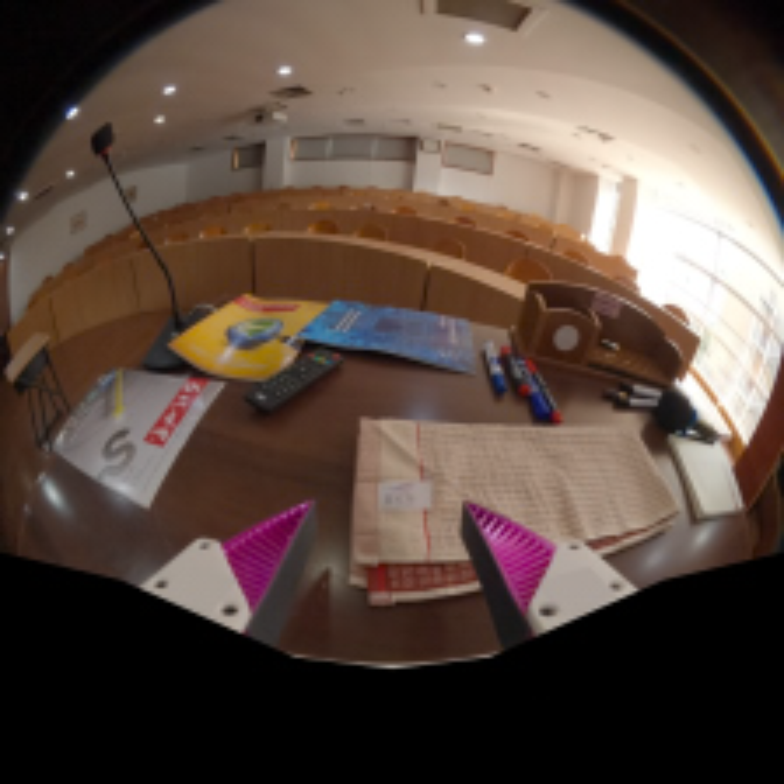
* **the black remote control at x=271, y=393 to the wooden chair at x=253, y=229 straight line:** 3739 millimetres.
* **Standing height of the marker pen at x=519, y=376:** 17 millimetres.
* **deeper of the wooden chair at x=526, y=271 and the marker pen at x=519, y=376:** The wooden chair.
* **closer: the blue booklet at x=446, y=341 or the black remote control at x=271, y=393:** The black remote control.
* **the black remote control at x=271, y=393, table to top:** 21 millimetres.
